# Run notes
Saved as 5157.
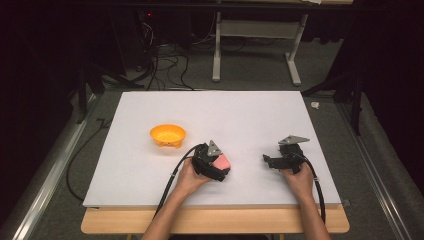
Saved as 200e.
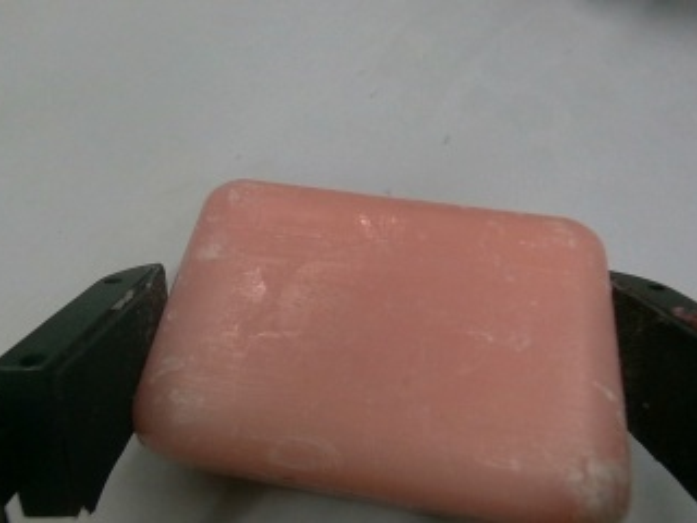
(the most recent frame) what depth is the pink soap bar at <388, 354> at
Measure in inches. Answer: 2.9 in
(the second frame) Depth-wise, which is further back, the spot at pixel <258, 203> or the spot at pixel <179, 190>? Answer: the spot at pixel <179, 190>
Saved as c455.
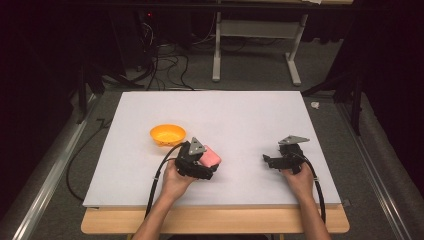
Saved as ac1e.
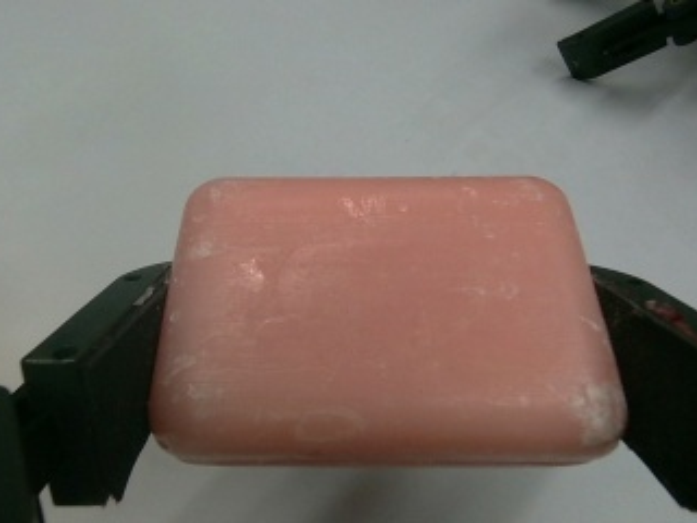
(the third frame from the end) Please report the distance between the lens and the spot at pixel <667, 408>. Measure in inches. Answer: 3.0 in
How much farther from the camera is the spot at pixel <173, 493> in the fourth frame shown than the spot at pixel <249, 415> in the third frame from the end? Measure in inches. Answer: 2.6 in
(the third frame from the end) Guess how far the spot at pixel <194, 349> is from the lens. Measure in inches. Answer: 2.9 in
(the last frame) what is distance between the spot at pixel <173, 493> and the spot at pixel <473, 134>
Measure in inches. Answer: 7.3 in
